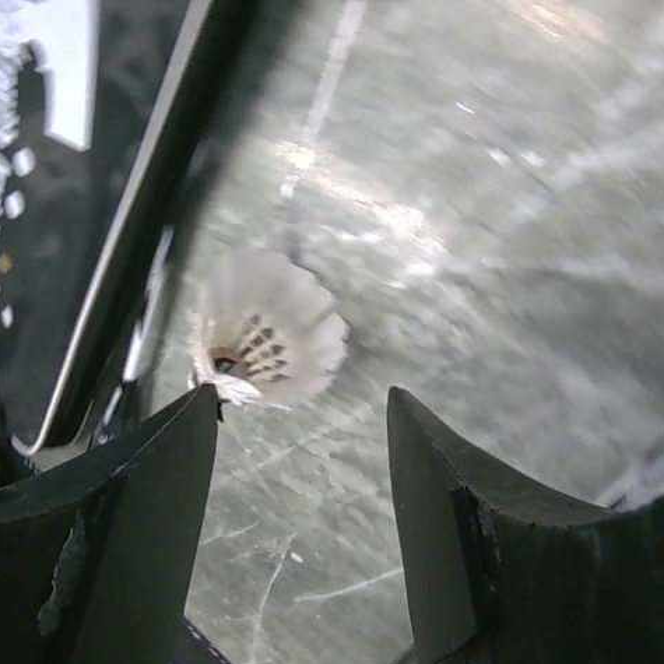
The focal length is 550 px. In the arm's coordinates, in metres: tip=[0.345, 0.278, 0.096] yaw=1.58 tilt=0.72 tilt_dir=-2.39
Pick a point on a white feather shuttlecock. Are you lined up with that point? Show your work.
White feather shuttlecock: pixel (270, 334)
Going straight down, the gripper lands at: (415, 315)
Offset right in the picture ≈ -0.070 m
Offset up in the picture ≈ -0.021 m
Picture right, in the arm's axes = (cos(yaw), sin(yaw)) = (cos(1.58), sin(1.58)) = (-0.009, 1.000)
Picture up, in the arm's axes = (-sin(yaw), cos(yaw)) = (-1.000, -0.009)
Move = offset right × picture right + offset up × picture up = -0.070 × (-0.009, 1.000) + (-0.021) × (-1.000, -0.009) = (0.022, -0.070) m
New position = tip + move = (0.345, 0.278) + (0.022, -0.070) = (0.367, 0.208) m
Distance to move = √(0.022² + (-0.070)²) = 0.073 m
Lined up (within 0.02 m)? 0.073 ≥ 0.02, so no
